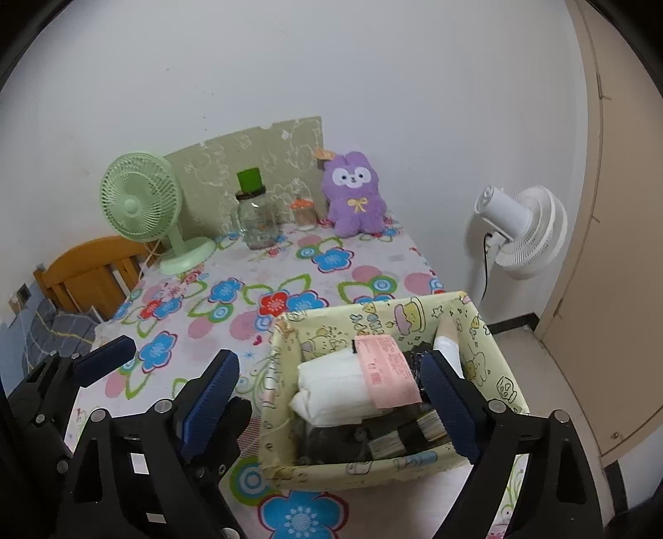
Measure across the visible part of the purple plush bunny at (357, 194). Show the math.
Real size ≈ 12.8 cm
Opposite edges: (326, 201), (379, 190)
Size in pixels = √((379 − 326)² + (201 − 190)²) = 54 px
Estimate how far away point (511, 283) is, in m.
0.912
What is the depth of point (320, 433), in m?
0.180
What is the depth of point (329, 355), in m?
0.244
